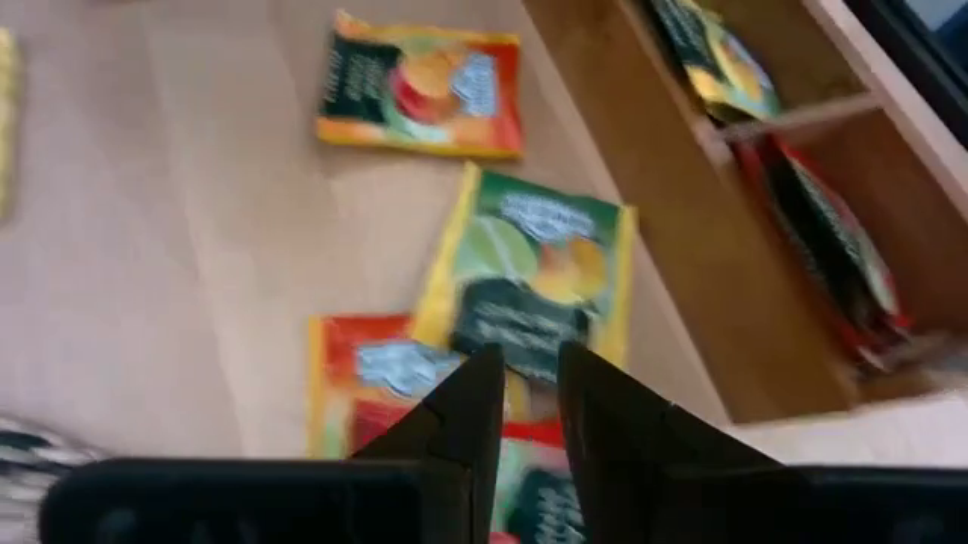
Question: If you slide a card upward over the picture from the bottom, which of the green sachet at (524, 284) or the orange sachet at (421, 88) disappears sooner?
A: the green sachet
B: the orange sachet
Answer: A

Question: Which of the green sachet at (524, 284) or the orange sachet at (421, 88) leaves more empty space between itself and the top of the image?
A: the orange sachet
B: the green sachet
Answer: B

